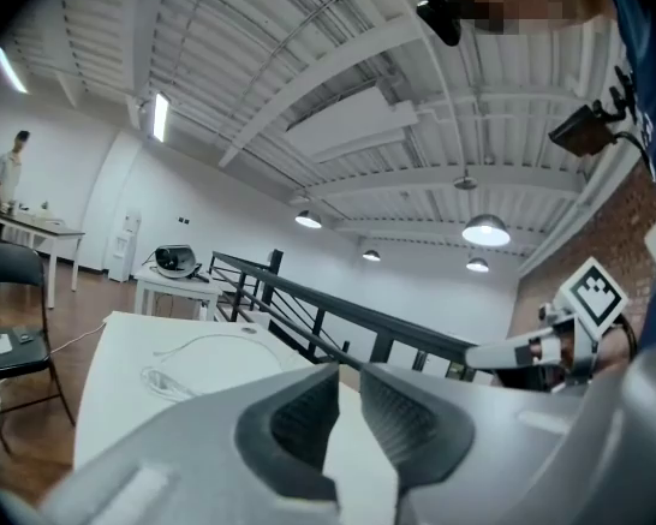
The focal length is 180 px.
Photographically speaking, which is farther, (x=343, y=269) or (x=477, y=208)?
(x=343, y=269)

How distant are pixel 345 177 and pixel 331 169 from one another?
0.960ft

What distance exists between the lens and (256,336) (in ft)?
2.123

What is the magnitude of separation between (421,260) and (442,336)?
16.101 feet

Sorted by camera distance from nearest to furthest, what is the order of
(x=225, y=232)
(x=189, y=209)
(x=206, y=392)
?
(x=206, y=392)
(x=189, y=209)
(x=225, y=232)

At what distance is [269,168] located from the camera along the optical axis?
3.392 meters

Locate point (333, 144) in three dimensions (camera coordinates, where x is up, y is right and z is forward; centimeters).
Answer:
(141.9, 5.0, 198.5)

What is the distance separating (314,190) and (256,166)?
1.303 metres

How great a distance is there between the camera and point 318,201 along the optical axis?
14.233 feet

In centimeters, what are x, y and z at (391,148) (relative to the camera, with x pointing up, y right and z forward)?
(148.0, 78.5, 205.2)

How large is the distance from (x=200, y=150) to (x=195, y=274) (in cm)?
297.1

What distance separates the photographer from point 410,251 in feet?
16.508

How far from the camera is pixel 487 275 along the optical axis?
12.008 feet

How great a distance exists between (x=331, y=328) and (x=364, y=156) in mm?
4587

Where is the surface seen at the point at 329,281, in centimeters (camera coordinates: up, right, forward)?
(-57.8, 5.3, 541.1)

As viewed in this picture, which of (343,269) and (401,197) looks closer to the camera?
(401,197)

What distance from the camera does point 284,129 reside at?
2.195 m

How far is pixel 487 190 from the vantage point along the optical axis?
1.965m

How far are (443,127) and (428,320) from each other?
171.31 inches

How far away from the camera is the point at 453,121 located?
3.415 feet

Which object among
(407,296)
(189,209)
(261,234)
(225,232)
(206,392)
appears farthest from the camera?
(407,296)

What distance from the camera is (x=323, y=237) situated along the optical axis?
5067mm
